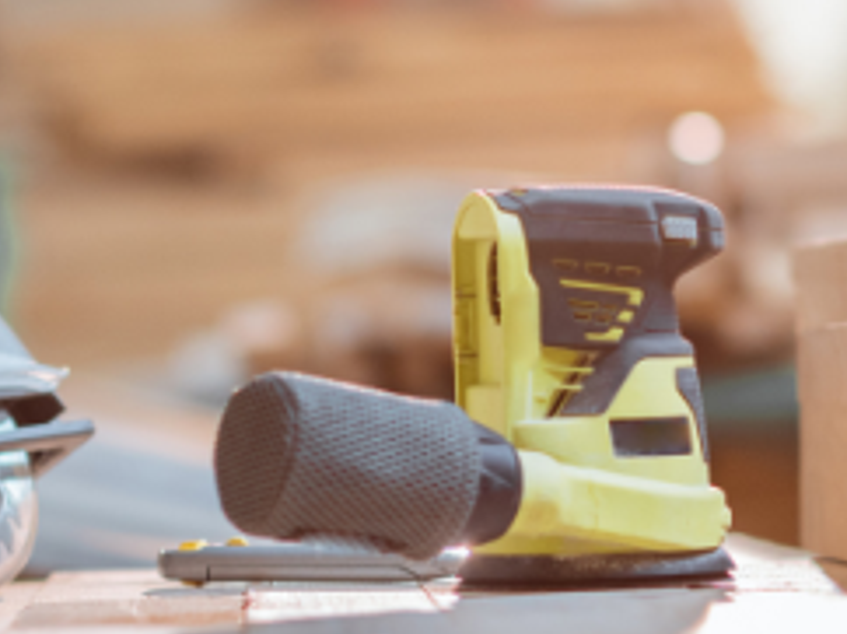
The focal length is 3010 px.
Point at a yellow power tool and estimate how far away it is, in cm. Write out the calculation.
Location: (519, 411)
Edge pixels: (246, 530), (722, 246)
Apparent size = sqrt((722 - 246)^2 + (530 - 246)^2) = 554 px
True size: about 26.9 cm
Distance = focal length * true size / apparent size = 3010 * 26.9 / 554 = 146.2 cm
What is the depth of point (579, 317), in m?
1.473
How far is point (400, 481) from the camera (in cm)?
133.0
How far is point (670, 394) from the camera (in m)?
1.480
